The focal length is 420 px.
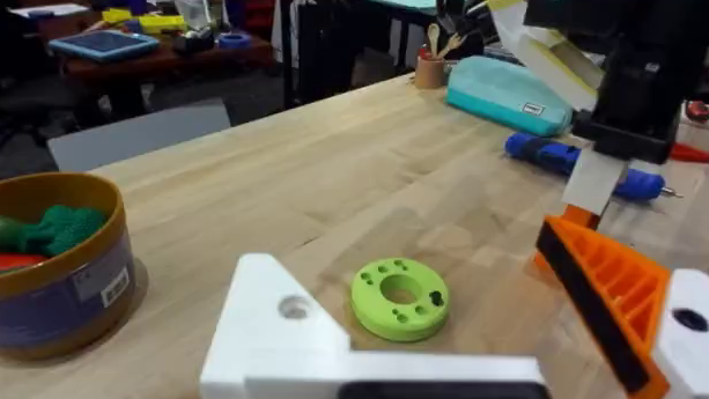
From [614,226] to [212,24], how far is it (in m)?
1.477

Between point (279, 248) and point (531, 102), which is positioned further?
point (531, 102)

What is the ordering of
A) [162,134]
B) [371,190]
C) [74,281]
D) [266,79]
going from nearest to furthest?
[74,281]
[371,190]
[162,134]
[266,79]

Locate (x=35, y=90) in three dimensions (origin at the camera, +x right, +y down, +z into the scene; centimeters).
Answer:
(-137.6, -46.8, 179.7)

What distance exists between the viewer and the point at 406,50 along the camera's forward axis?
267.9 cm

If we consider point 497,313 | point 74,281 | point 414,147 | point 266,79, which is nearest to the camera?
point 74,281

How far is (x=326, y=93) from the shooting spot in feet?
8.310

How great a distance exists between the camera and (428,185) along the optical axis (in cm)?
57.3

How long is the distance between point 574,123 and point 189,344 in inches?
13.97

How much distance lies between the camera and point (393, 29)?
279.1 cm

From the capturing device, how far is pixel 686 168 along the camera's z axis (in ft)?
2.116

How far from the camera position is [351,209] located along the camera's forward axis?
1.697 feet

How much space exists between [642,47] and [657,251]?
0.916ft

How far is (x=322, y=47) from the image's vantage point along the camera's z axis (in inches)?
93.43

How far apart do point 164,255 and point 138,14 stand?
1686 mm

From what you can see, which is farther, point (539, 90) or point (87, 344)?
point (539, 90)

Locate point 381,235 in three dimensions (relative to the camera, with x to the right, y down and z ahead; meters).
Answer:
(0.030, 0.041, 0.477)

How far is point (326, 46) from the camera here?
2378mm

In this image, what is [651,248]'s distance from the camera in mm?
480

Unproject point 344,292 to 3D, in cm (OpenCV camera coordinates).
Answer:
(-1.0, 8.9, 40.2)

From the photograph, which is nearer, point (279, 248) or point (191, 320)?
point (191, 320)

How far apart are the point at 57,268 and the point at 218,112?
50.59 inches

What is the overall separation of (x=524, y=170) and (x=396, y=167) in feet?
0.618
